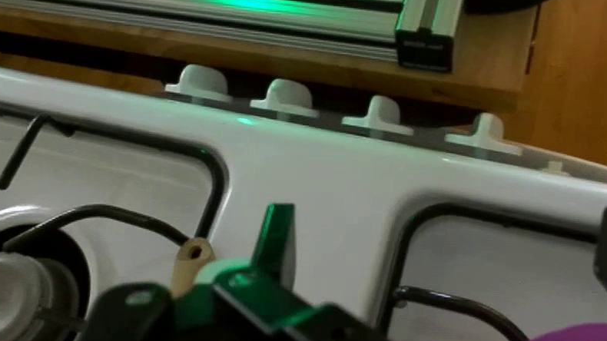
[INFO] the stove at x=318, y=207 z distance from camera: 12.2 in
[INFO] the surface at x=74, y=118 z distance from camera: 14.8 in
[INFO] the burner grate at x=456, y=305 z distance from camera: 9.7 in
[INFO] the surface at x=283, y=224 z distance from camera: 5.6 in
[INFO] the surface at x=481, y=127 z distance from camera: 13.5 in
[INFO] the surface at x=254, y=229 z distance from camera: 12.4 in
